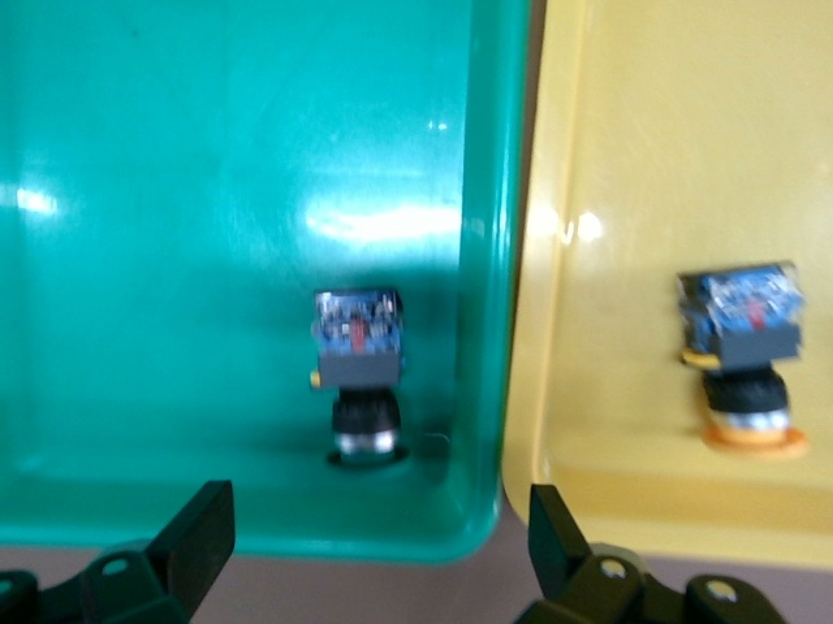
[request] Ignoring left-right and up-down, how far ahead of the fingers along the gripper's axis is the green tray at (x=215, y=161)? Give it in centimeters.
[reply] 7
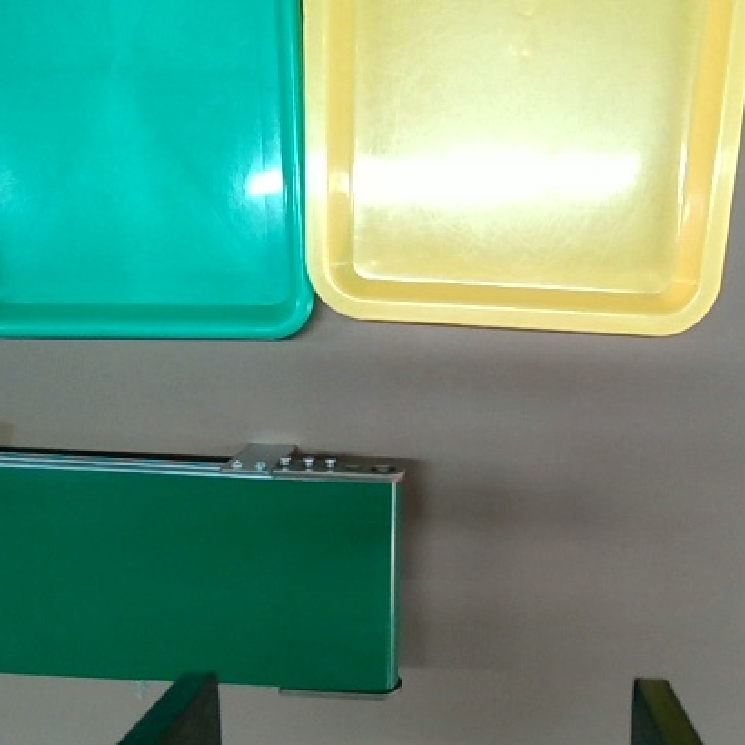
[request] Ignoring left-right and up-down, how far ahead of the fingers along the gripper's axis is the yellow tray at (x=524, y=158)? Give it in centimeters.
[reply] 32
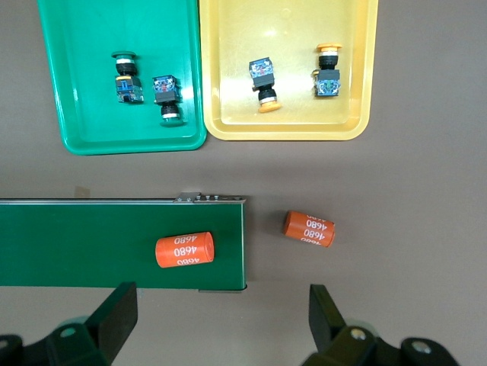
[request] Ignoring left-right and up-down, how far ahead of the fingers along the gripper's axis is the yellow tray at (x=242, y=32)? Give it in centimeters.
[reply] 34
